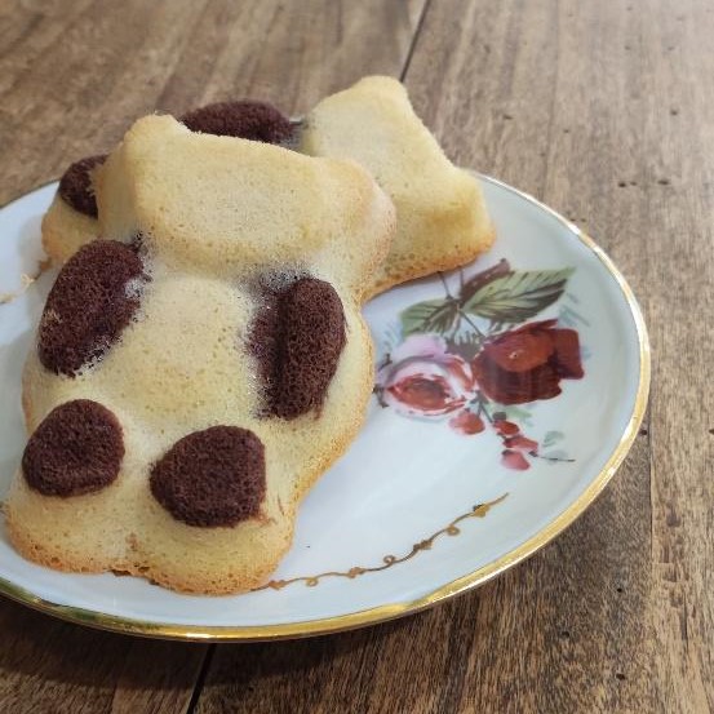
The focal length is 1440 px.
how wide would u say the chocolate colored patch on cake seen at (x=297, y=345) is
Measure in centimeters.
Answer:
2.2
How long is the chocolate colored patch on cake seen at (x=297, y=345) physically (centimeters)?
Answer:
3.4
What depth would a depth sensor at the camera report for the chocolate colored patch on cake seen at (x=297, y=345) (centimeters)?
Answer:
34.3
